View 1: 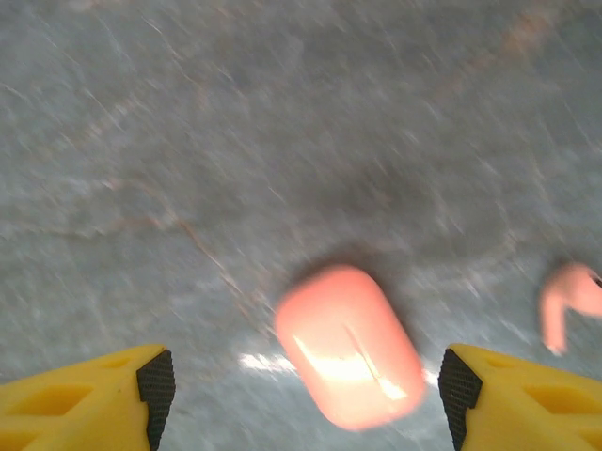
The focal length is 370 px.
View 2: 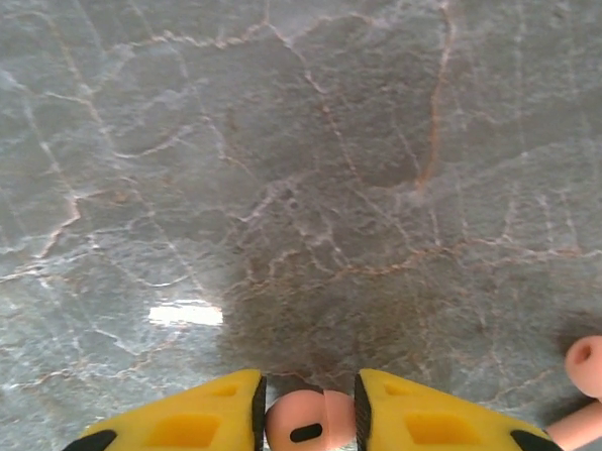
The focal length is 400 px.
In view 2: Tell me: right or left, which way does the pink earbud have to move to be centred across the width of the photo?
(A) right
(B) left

B

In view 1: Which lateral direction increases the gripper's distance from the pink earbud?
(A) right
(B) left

B

